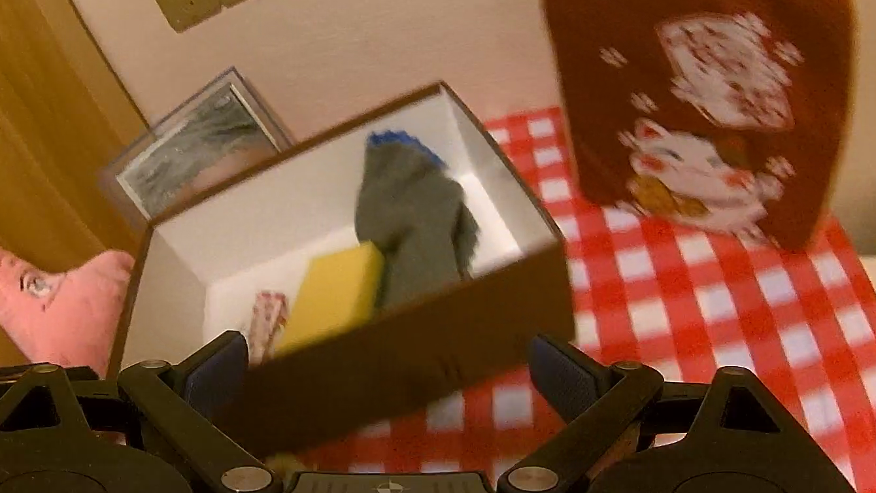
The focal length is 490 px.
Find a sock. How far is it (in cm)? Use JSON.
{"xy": [410, 212], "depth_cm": 43.3}
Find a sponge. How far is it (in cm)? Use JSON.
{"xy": [341, 283], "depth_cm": 42.0}
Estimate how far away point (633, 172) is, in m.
0.37
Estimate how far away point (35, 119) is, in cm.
48.9
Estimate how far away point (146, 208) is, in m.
0.54
